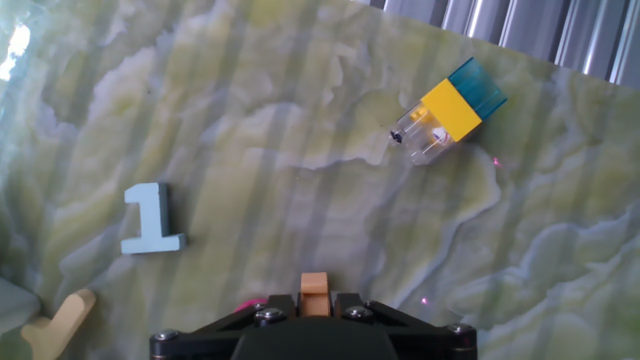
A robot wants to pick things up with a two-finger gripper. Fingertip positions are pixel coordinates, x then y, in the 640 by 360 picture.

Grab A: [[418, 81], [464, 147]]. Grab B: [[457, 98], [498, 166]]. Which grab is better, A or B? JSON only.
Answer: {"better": "A", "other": "finger_hits_object"}

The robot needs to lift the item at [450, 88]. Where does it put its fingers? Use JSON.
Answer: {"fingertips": [[409, 83], [465, 151]]}

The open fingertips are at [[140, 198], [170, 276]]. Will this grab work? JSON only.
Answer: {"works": false, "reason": "finger_hits_object"}

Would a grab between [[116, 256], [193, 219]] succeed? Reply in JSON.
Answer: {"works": true}

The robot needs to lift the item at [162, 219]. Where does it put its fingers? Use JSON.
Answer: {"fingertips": [[144, 166], [169, 268]]}

